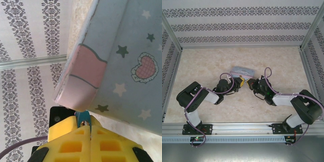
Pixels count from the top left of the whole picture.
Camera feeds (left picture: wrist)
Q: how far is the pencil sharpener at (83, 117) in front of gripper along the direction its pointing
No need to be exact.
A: 0.02m
